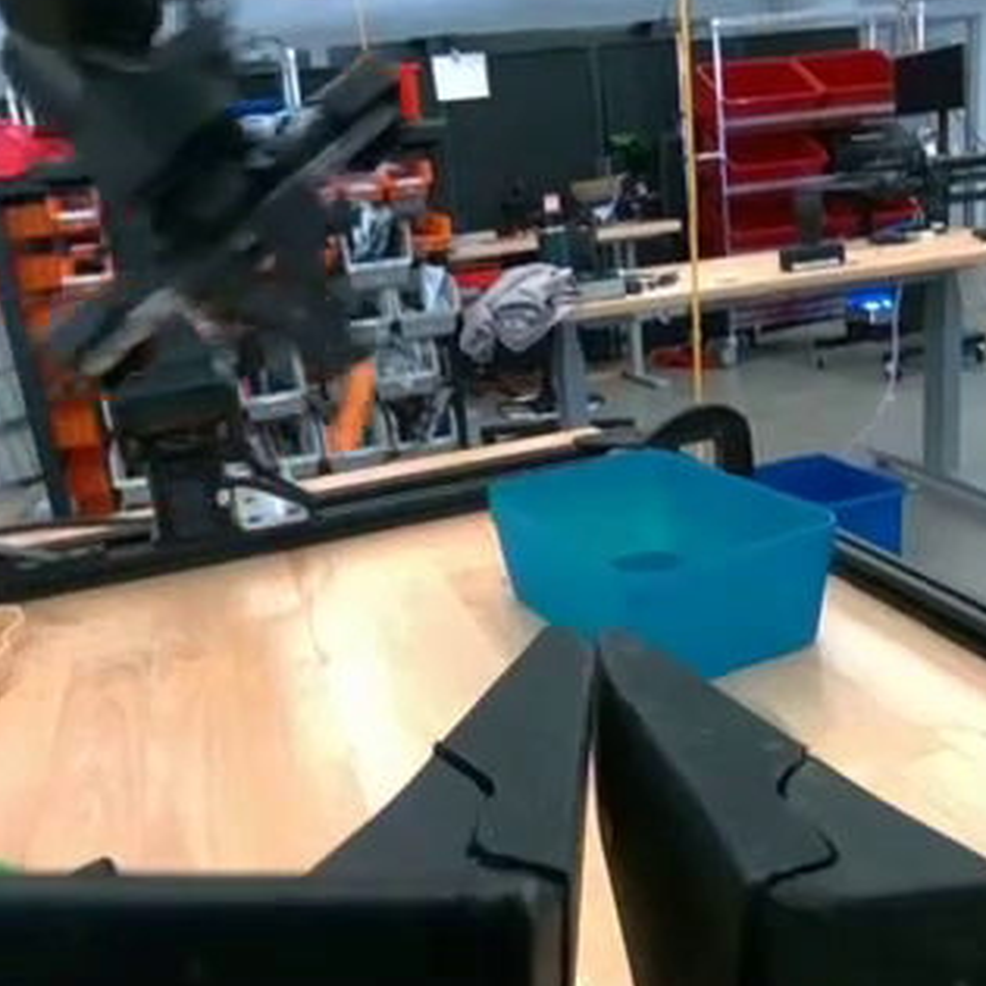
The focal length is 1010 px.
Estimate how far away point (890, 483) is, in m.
2.519
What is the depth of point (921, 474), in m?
3.074
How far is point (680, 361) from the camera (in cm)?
469.9
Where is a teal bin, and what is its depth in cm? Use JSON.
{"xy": [721, 586], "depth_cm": 48.2}
